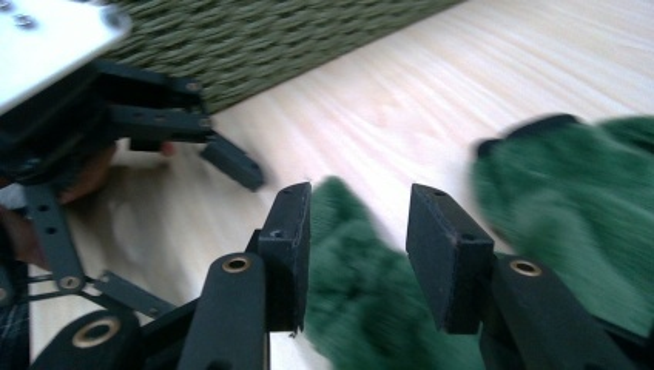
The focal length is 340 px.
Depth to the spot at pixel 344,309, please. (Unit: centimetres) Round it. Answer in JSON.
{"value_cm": 14}

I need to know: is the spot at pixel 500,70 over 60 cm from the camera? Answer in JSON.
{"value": false}

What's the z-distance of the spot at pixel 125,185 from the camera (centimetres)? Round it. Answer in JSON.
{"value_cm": 24}

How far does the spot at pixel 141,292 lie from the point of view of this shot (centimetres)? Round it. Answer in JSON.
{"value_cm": 15}

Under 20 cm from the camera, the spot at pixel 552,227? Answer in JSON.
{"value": true}

